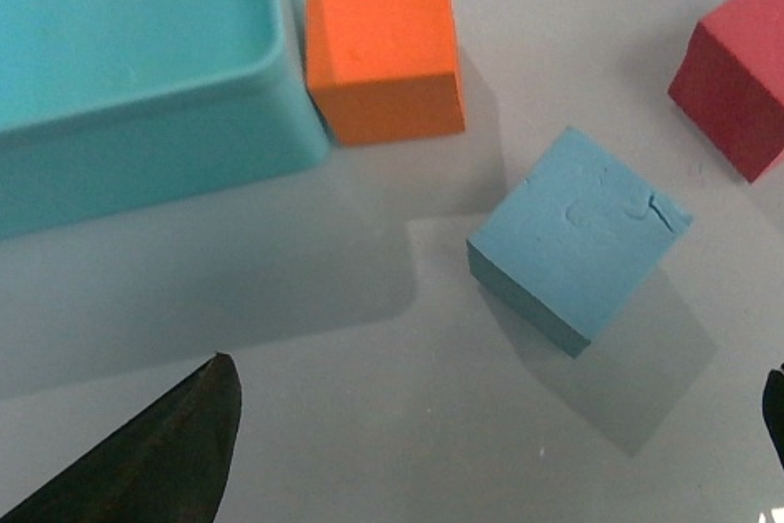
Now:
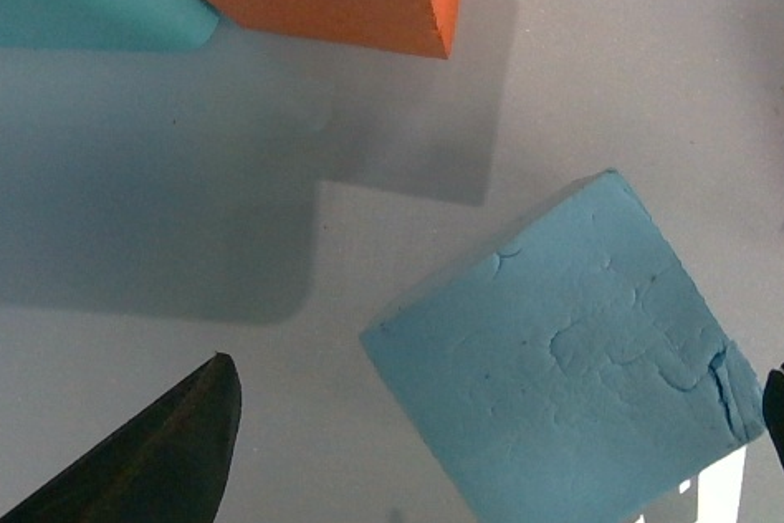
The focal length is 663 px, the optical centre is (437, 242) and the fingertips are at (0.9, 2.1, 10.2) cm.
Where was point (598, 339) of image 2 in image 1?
[589, 206]
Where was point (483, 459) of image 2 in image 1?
[550, 280]
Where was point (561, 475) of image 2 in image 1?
[593, 277]
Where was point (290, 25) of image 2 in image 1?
[374, 134]
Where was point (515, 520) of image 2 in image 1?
[576, 308]
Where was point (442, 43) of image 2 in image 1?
[461, 119]
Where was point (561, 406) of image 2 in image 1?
[581, 243]
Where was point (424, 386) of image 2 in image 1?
[509, 254]
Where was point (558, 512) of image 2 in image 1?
[597, 297]
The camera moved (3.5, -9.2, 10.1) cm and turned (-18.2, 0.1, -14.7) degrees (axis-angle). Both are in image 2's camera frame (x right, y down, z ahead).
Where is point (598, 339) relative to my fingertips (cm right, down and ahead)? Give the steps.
Match in image 1: (589, 206)
Lens distortion: small
Without the rotation = (589, 206) rotated by (18.2, -0.1, 14.7) degrees = (630, 30)
Parallax in y = 30 - 339 = -309 px
Pixels from centre = 30 - 242 = -212 px
Depth = (focal length · move down - pixels from centre · move ahead) / parallax = (663 · (-9.2) - (-212) · 10.1) / (-309) = (-6099.6 - (-2141.2)) / (-309) = -3958.4 / (-309) = 12.8 cm
Right of the camera = (x - centre x) · depth / focal length = (598 - 437) · 12.8 / 663 = 3.1 cm
Down from the camera = (y - centre y) · depth / focal length = (339 - 242) · 12.8 / 663 = 1.9 cm
From the fingertips = (right, down, depth) - fingertips = (3.1, 1.9, 12.8) - (0.9, 2.1, 10.2) = (2.2, -0.2, 2.6) cm
Between the fingers? no
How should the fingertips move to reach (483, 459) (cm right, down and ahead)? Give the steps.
Match in image 1: (550, 280)
Lens distortion: small
Without the rotation = (550, 280) rotated by (18.2, -0.1, 14.7) degrees = (566, 96)
Parallax in y = 96 - 459 = -363 px
Pixels from centre = 96 - 242 = -146 px
Depth = (focal length · move down - pixels from centre · move ahead) / parallax = (663 · (-9.2) - (-146) · 10.1) / (-363) = (-6099.6 - (-1474.6)) / (-363) = -4625 / (-363) = 12.7 cm
Right of the camera = (x - centre x) · depth / focal length = (483 - 437) · 12.7 / 663 = 0.9 cm
Down from the camera = (y - centre y) · depth / focal length = (459 - 242) · 12.7 / 663 = 4.2 cm
From the fingertips = (right, down, depth) - fingertips = (0.9, 4.2, 12.7) - (0.9, 2.1, 10.2) = (0.0, 2.1, 2.5) cm
Between the fingers? no
